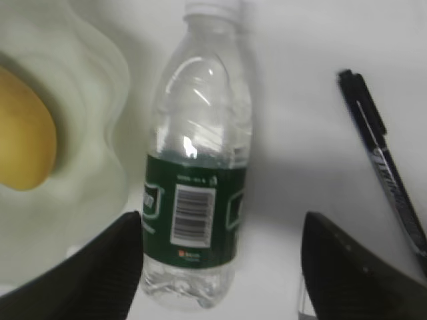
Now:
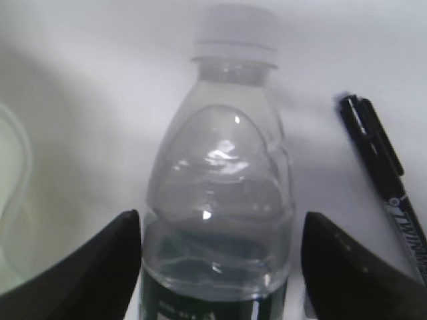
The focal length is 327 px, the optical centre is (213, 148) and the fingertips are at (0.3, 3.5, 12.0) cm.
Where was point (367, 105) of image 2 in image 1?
[359, 79]
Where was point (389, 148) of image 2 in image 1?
[375, 112]
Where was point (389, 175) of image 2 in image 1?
[375, 132]
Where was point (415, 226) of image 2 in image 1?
[393, 172]
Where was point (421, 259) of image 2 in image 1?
[399, 200]
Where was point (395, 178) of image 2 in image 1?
[379, 135]
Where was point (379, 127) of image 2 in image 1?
[369, 97]
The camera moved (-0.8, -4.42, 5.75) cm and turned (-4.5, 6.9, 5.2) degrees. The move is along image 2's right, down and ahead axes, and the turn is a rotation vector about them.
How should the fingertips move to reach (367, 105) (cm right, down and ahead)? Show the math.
In image 1: (359, 79)
Lens distortion: small
Without the rotation = (359, 79) rotated by (4.5, -6.9, -5.2) degrees = (309, 44)
Parallax in y = 44 − 105 = -61 px
Pixels from centre = 44 − 148 = -104 px
Depth = (focal length × move down − pixels from centre × move ahead) ÷ parallax = (327 × (-4.42) − (-104) × 5.75) ÷ (-61) = (-1445.34 − (-598)) ÷ (-61) = -847.34 ÷ (-61) = 13.9 cm
Right of the camera = (x − centre x) × depth ÷ focal length = (367 − 213) × 13.9 ÷ 327 = 6.5 cm
Down from the camera = (y − centre y) × depth ÷ focal length = (105 − 148) × 13.9 ÷ 327 = -1.8 cm
From the fingertips = (right, down, depth) − fingertips = (6.5, -1.8, 13.9) − (0.3, 3.5, 12.0) = (6.2, -5.3, 1.9) cm
Between the fingers? no
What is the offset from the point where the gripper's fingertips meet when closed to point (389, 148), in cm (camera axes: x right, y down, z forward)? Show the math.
In image 1: (375, 112)
Lens distortion: small
Without the rotation = (375, 112) rotated by (4.5, -6.9, -5.2) degrees = (325, 76)
Parallax in y = 76 − 148 = -72 px
Pixels from centre = 76 − 148 = -72 px
Depth = (focal length × move down − pixels from centre × move ahead) ÷ parallax = (327 × (-4.42) − (-72) × 5.75) ÷ (-72) = (-1445.34 − (-414)) ÷ (-72) = -1031.34 ÷ (-72) = 14.3 cm
Right of the camera = (x − centre x) × depth ÷ focal length = (389 − 213) × 14.3 ÷ 327 = 7.7 cm
Down from the camera = (y − centre y) × depth ÷ focal length = (148 − 148) × 14.3 ÷ 327 = 0.0 cm
From the fingertips = (right, down, depth) − fingertips = (7.7, 0.0, 14.3) − (0.3, 3.5, 12.0) = (7.4, -3.5, 2.3) cm
Between the fingers? no
